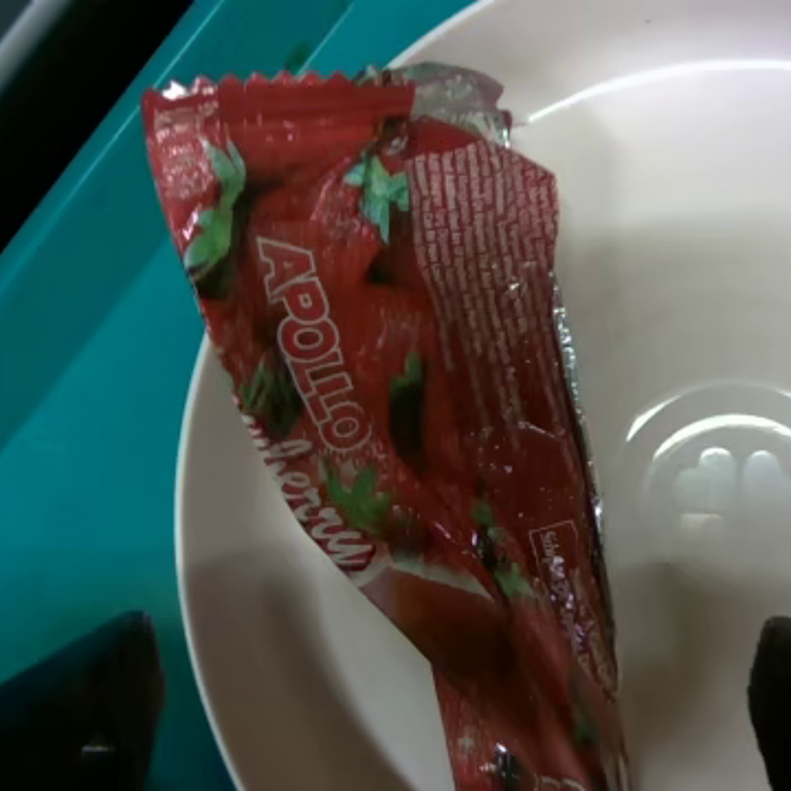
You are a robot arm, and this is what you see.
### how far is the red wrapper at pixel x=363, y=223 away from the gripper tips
About 5.9 centimeters straight-line.

